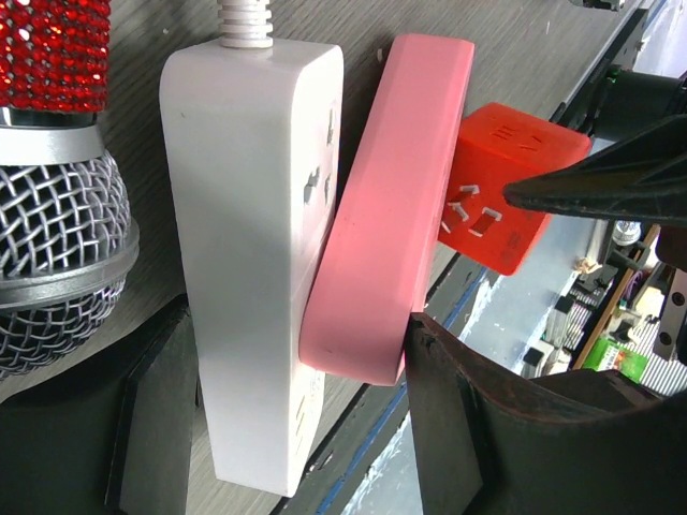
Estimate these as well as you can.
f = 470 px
(1) After rotating this photo by 180 degrees, is the pink socket block seen at (369, 287) to the right or left of the white power strip seen at (249, 101)?
(1) left
(2) right
Solution: (1)
(2) If the image were rotated 180 degrees in its own plane, which side of the white power strip seen at (249, 101) would the pink socket block seen at (369, 287) be on, left or right?
(1) right
(2) left
Solution: (2)
(3) Scanning the photo from top to bottom, do you reach the white power strip seen at (249, 101) after the pink socket block seen at (369, 287)?
(1) yes
(2) no
Solution: (2)
